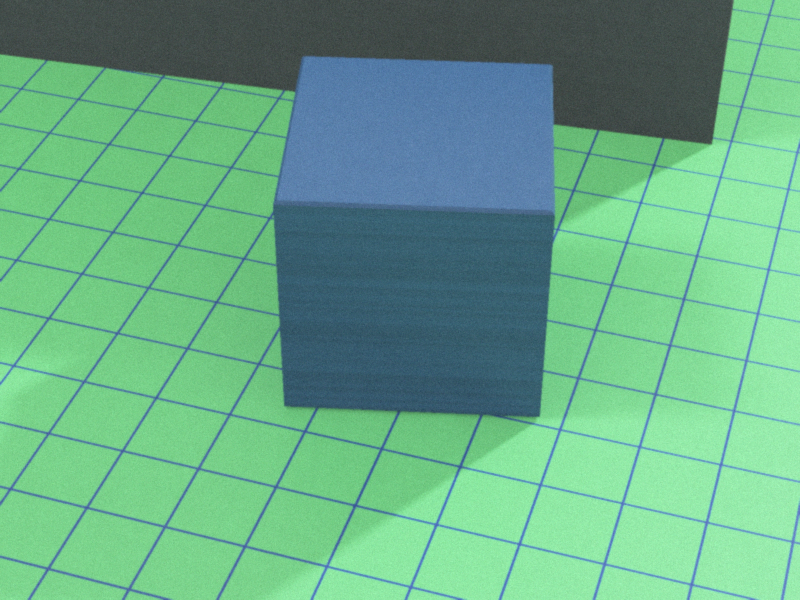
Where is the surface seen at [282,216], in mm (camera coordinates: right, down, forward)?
(-26, -19, 384)

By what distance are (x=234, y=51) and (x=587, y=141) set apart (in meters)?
0.11

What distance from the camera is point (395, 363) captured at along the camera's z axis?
1.344 ft

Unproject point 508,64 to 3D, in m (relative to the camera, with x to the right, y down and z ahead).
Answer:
(0.027, -0.059, 0.426)

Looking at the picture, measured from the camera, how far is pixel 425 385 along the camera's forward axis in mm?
414

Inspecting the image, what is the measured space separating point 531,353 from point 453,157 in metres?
0.05

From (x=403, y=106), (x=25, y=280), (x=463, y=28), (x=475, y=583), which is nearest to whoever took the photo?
(x=475, y=583)

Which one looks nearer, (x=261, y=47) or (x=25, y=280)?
(x=25, y=280)

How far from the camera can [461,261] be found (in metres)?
0.39

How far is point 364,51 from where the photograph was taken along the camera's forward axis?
51.8 cm

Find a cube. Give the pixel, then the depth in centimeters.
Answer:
(416, 236), 38.5 centimeters

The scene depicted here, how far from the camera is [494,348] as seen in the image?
15.94 inches

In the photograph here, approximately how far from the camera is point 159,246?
47.2 centimetres

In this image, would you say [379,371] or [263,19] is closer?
[379,371]

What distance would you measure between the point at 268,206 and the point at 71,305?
0.07m

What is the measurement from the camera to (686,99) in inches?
19.80

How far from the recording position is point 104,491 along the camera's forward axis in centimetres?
39.9
